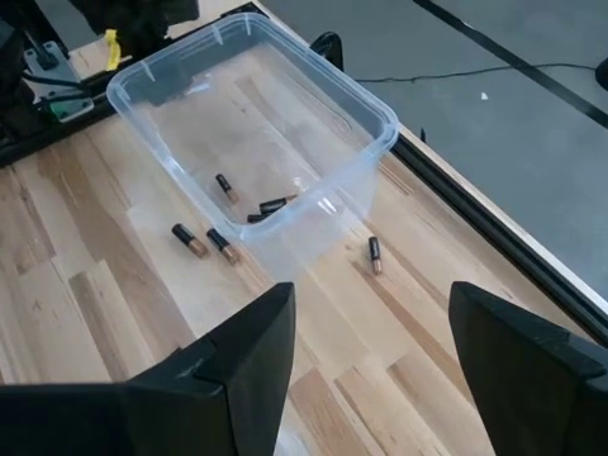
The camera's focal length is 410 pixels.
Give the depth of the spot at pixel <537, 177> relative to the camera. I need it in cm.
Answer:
152.3
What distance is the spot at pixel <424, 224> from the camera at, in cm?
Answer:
47.6
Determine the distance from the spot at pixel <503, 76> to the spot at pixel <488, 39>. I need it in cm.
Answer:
27.9
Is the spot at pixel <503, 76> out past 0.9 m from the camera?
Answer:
yep
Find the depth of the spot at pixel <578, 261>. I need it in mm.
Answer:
1331
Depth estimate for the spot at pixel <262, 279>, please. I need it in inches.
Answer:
18.2
